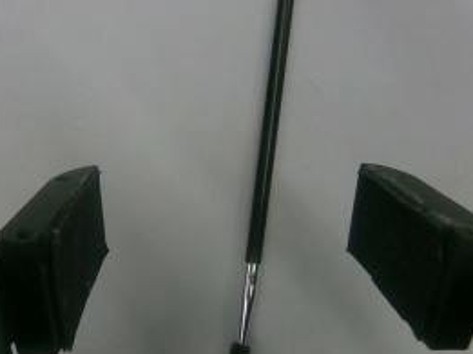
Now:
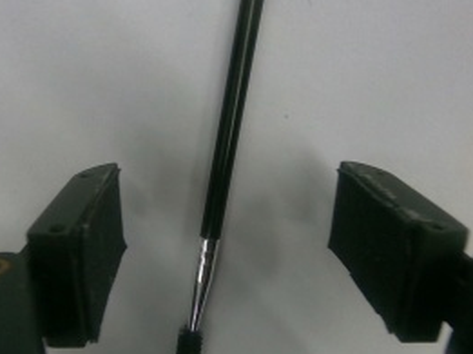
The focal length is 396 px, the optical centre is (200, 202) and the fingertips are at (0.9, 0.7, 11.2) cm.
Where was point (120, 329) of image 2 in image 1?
[168, 347]
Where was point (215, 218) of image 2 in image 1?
[257, 242]
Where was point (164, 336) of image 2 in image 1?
[216, 353]
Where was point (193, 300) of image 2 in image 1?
[240, 318]
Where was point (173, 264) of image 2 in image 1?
[220, 285]
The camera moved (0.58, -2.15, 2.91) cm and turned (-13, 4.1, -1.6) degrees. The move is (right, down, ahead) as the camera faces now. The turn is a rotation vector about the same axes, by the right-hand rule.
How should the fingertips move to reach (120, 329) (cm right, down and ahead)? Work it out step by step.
In image 1: (168, 347)
Lens distortion: small
Corrected for the turn = (168, 347) rotated by (13, -4.1, 1.6) degrees = (139, 251)
Parallax in y = 251 − 329 = -78 px
Pixels from centre = 251 − 202 = 49 px
Depth = (focal length × move down − pixels from centre × move ahead) ÷ parallax = (396 × (-2.15) − 49 × 2.91) ÷ (-78) = (-851.4 − 142.59) ÷ (-78) = -993.99 ÷ (-78) = 12.7 cm
Right of the camera = (x − centre x) × depth ÷ focal length = (120 − 200) × 12.7 ÷ 396 = -2.6 cm
Down from the camera = (y − centre y) × depth ÷ focal length = (329 − 202) × 12.7 ÷ 396 = 4.1 cm
Offset = (right, down, depth) − fingertips = (-2.6, 4.1, 12.7) − (0.9, 0.7, 11.2) = (-3.5, 3.4, 1.5) cm
If I closed now, would that point be between the fingertips? no
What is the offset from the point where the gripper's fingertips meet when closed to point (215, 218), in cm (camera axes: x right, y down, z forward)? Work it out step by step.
In image 1: (257, 242)
Lens distortion: small
Corrected for the turn = (257, 242) rotated by (13, -4.1, 1.6) degrees = (228, 153)
Parallax in y = 153 − 218 = -65 px
Pixels from centre = 153 − 202 = -49 px
Depth = (focal length × move down − pixels from centre × move ahead) ÷ parallax = (396 × (-2.15) − (-49) × 2.91) ÷ (-65) = (-851.4 − (-142.59)) ÷ (-65) = -708.81 ÷ (-65) = 10.9 cm
Right of the camera = (x − centre x) × depth ÷ focal length = (215 − 200) × 10.9 ÷ 396 = 0.4 cm
Down from the camera = (y − centre y) × depth ÷ focal length = (218 − 202) × 10.9 ÷ 396 = 0.4 cm
Offset = (right, down, depth) − fingertips = (0.4, 0.4, 10.9) − (0.9, 0.7, 11.2) = (-0.5, -0.3, -0.3) cm
If I closed now, would that point be between the fingertips? yes
